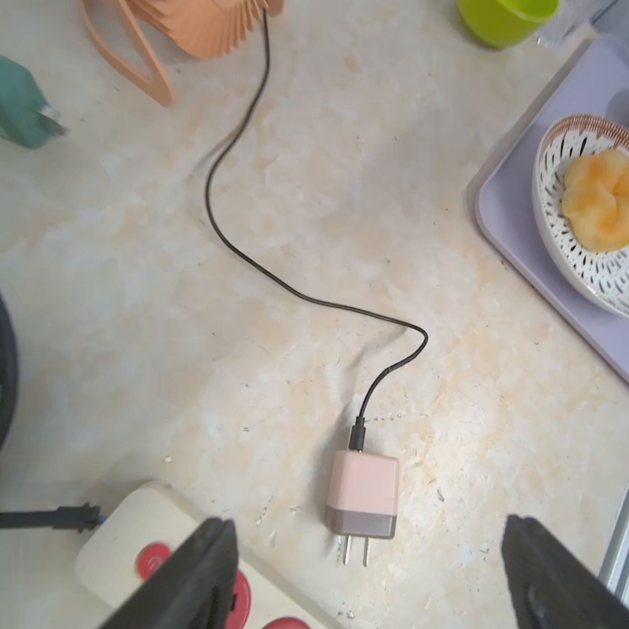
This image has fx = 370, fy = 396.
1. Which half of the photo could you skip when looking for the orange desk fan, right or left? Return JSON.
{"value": "right"}
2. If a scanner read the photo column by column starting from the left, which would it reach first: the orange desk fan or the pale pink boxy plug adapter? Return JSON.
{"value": "the orange desk fan"}
